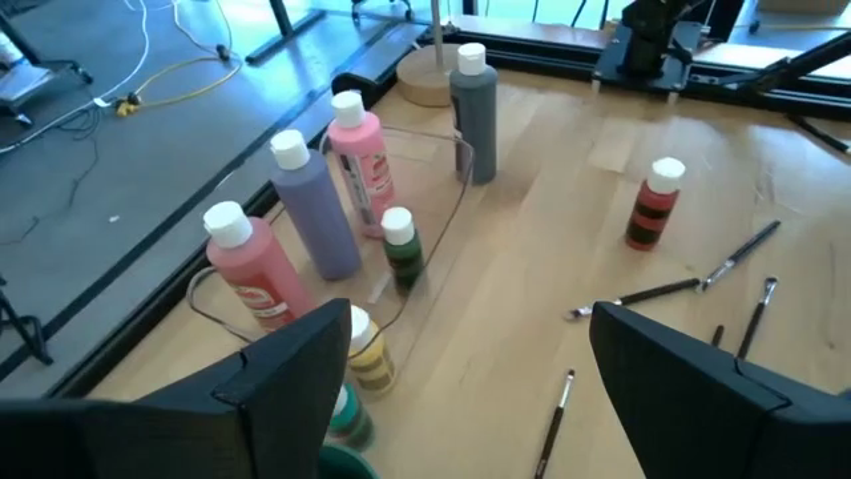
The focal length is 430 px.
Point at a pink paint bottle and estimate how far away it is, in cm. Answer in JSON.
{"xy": [355, 135], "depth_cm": 39.1}
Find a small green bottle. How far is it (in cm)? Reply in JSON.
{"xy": [403, 248], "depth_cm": 37.9}
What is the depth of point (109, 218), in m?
1.85
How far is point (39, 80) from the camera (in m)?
2.48
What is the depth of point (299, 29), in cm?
294.0
